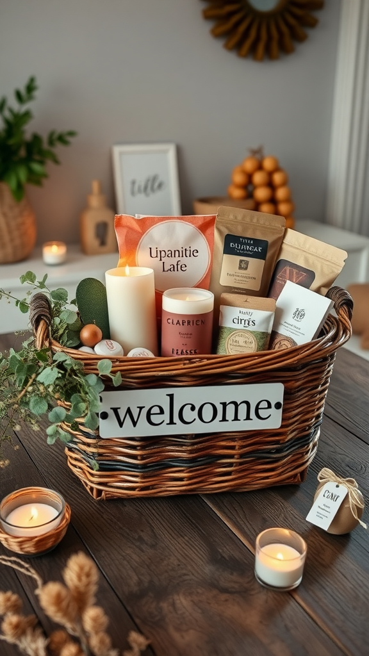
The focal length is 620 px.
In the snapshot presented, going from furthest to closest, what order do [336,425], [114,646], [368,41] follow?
[368,41] > [336,425] > [114,646]

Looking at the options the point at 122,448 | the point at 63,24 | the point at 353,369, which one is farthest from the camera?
the point at 63,24

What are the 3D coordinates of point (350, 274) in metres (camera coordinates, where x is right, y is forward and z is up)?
(0.69, 2.61, 0.22)

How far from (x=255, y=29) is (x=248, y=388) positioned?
2142 millimetres

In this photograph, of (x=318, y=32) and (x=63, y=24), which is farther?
(x=318, y=32)

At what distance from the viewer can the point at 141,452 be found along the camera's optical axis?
789mm

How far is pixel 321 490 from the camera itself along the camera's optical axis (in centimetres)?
79

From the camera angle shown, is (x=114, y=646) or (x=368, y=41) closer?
(x=114, y=646)

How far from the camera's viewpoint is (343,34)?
8.87 ft

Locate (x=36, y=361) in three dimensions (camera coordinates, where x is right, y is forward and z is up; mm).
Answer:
(-188, 790, -43)

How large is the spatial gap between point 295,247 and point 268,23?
77.0 inches

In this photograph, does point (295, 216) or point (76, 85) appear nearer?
point (76, 85)

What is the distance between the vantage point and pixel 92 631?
529 millimetres

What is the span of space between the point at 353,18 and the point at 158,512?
2.51 metres

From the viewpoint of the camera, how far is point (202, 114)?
2.58 m

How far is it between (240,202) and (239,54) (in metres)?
0.62

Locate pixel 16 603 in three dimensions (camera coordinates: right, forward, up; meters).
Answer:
(-0.15, 0.57, -0.25)

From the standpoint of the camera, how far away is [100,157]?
2.47 meters

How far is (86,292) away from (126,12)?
1816mm

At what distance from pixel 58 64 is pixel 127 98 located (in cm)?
29

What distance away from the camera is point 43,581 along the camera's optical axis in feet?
2.27

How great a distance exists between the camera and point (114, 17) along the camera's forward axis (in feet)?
7.57

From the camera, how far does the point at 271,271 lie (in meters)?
0.96
